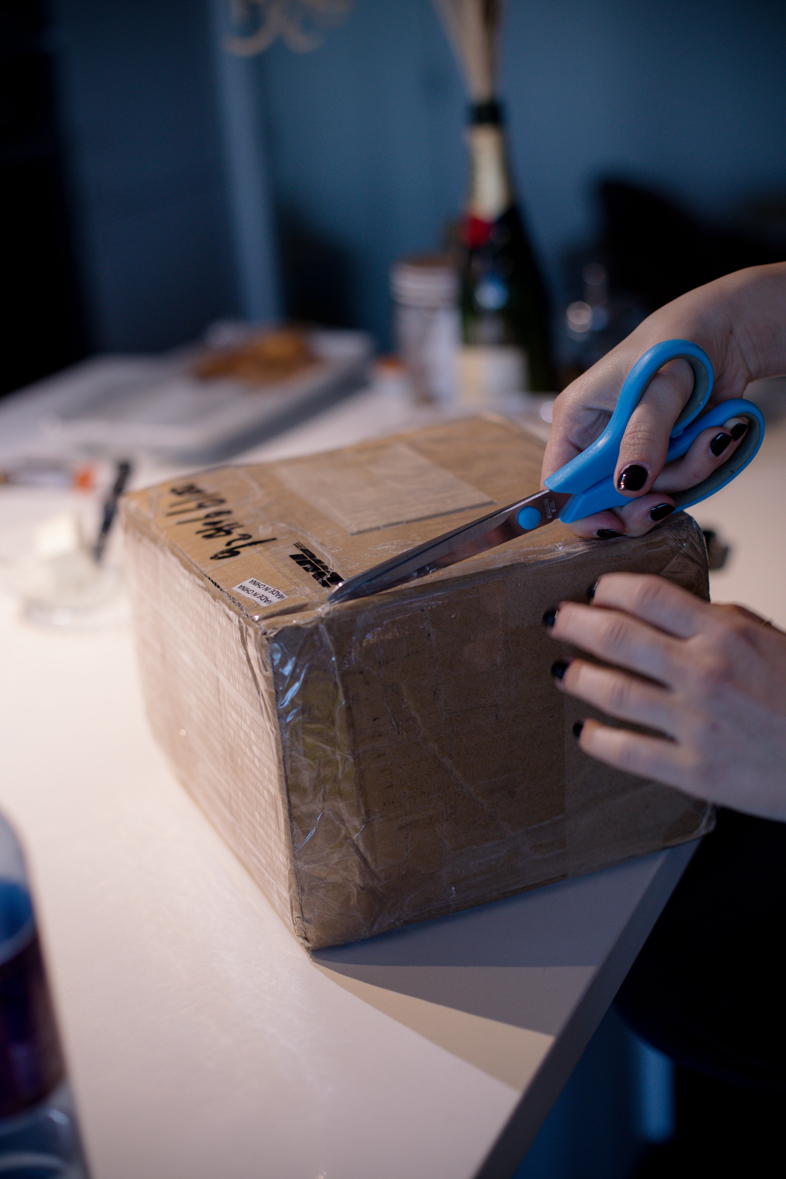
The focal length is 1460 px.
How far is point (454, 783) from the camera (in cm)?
67.9
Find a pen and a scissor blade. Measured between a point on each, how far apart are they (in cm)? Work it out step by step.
Pen: at (111, 508), depth ≈ 101.9 cm
Scissor blade: at (453, 546), depth ≈ 66.5 cm
Gap in the image plane ≈ 22.6 cm
Depth gap = 101.9 - 66.5 = 35.4 cm
Total distance = sqrt(gap in the image plane^2 + depth gap^2) = sqrt(22.6^2 + 35.4^2) = 42.0 cm
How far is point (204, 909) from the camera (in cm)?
72.0
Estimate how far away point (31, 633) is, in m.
0.971
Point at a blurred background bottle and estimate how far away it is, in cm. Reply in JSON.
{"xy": [499, 277], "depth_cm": 125.9}
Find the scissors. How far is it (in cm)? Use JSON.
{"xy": [582, 478], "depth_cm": 68.9}
